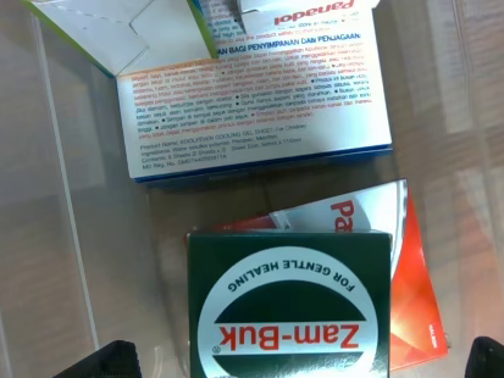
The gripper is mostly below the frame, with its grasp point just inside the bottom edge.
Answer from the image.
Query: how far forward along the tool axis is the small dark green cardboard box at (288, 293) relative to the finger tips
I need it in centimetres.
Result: 2.9 centimetres in the pointing direction.
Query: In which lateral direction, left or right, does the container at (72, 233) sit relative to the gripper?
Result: The container at (72, 233)? left.
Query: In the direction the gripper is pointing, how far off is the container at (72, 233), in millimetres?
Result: Roughly 83 millimetres.
